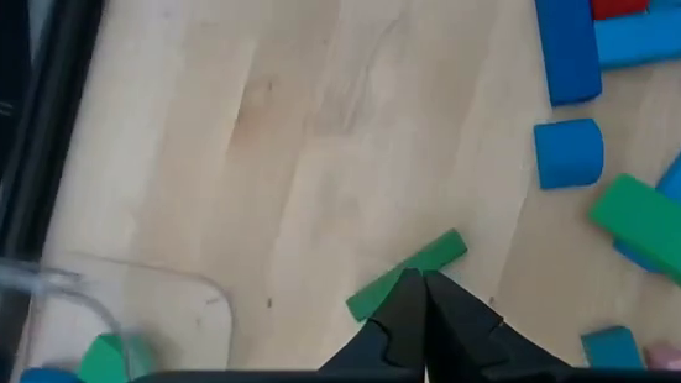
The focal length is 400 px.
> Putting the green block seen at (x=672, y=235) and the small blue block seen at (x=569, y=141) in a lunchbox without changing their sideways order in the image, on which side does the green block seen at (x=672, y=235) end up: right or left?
right
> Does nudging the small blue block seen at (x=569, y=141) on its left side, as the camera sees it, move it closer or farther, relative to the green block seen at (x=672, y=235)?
closer
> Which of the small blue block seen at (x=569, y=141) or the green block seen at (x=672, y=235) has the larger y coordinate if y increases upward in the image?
the small blue block
